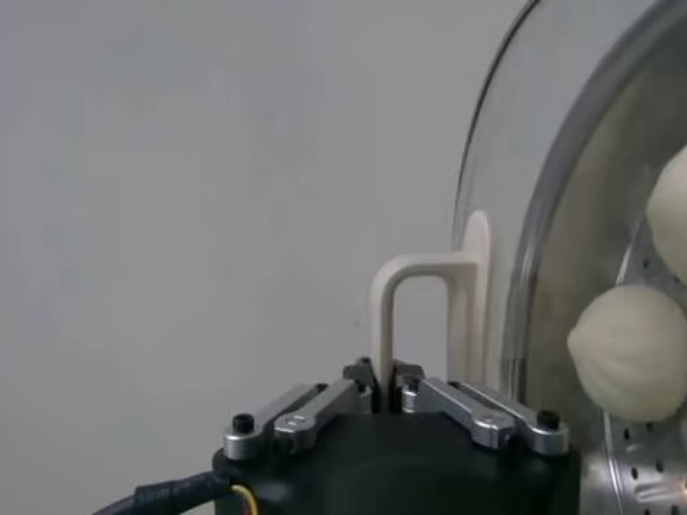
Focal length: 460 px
<question>Where along the depth axis is pixel <182, 52>, counting from the camera?</question>
<answer>Depth: 52.7 cm.</answer>
<question>How far away from the viewer does pixel <399, 322> sit?</question>
<answer>The depth is 55.5 cm.</answer>
<question>Using depth, how far is pixel <357, 200> from pixel <144, 388>?</question>
<answer>Roughly 34.1 cm.</answer>
<question>So is pixel <188, 140> further from the camera than 30 cm, would you say? Return a boolean.</question>
<answer>true</answer>
<question>How far is pixel <176, 315> from me, looking through this camera?</question>
<answer>The depth is 55.2 cm.</answer>
